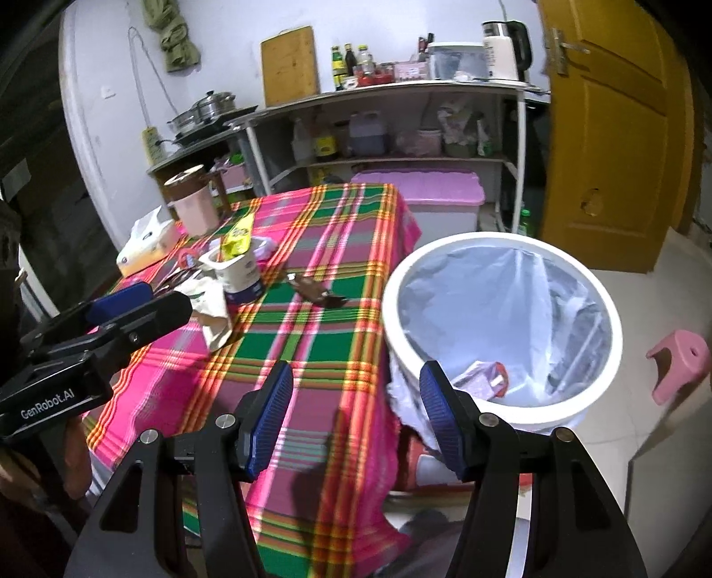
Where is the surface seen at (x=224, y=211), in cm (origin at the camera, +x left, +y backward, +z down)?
(29.6, -55.7, -20.1)

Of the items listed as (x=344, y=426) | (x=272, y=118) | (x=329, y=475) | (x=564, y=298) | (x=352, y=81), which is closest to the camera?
(x=329, y=475)

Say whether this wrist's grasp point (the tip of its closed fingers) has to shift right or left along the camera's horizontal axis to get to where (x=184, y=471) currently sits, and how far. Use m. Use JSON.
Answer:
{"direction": "left", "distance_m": 0.054}

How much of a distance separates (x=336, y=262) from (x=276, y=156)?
1059 mm

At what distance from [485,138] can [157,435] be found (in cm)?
127.1

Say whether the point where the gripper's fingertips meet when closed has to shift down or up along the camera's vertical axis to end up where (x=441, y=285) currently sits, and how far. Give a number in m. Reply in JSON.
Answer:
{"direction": "up", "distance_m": 0.053}

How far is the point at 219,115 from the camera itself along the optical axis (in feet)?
3.05

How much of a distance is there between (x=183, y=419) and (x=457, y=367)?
0.33m

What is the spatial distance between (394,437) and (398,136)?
1.21m

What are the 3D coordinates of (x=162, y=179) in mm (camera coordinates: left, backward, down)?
(1093, -1172, -681)

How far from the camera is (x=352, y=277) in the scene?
0.975 feet

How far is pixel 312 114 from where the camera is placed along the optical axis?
1.05m

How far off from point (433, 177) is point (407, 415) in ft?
3.33

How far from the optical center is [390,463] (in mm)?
223

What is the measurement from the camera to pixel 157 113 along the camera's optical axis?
3.268 ft

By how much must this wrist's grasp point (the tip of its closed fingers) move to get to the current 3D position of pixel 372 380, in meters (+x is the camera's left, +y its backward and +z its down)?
(-0.013, -0.077, 0.027)

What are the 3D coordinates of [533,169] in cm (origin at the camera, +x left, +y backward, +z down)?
(-76.9, -88.9, -55.4)

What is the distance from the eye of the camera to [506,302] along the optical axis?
1.054 ft

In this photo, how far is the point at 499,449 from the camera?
6.0 centimetres

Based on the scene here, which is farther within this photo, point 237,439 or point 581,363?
point 581,363

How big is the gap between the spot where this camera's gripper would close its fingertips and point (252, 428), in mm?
64

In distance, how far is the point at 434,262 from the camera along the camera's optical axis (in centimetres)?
31.0

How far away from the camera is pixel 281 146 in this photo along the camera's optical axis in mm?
1137

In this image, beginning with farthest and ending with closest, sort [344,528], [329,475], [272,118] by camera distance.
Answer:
[272,118], [329,475], [344,528]

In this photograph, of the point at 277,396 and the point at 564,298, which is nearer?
the point at 277,396

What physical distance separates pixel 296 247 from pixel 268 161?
36.32 inches
